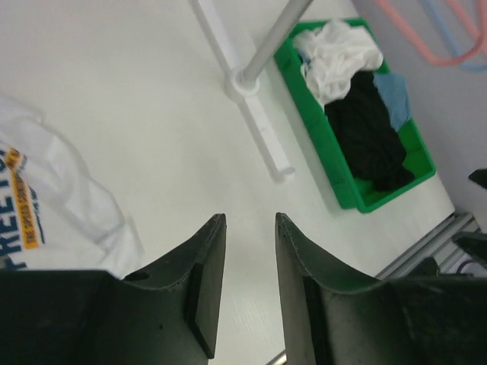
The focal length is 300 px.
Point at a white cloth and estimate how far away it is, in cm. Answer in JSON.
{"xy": [338, 49], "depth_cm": 53.5}
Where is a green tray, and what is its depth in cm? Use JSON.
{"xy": [354, 193], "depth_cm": 50.7}
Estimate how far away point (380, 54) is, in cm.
55.8
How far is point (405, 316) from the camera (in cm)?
3.0
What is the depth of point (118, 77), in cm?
44.4
